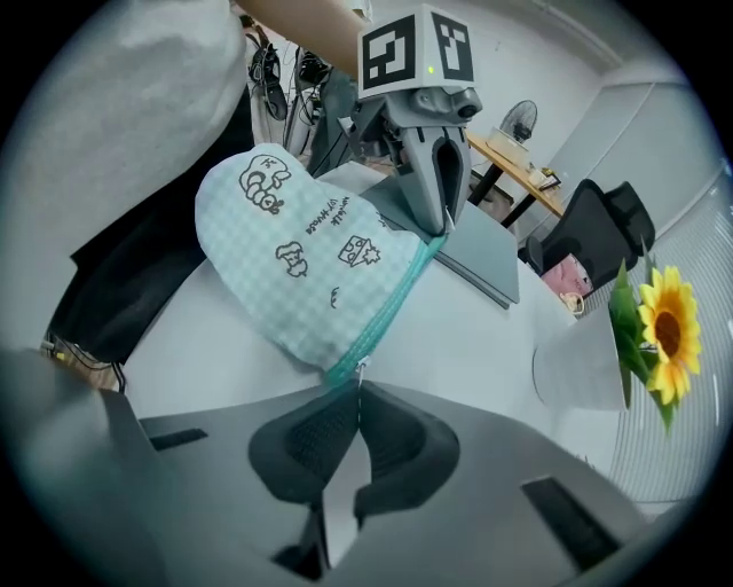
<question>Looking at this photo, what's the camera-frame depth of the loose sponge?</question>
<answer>No loose sponge visible</answer>
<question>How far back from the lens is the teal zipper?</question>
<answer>About 0.120 metres</answer>
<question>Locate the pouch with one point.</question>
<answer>(305, 263)</answer>
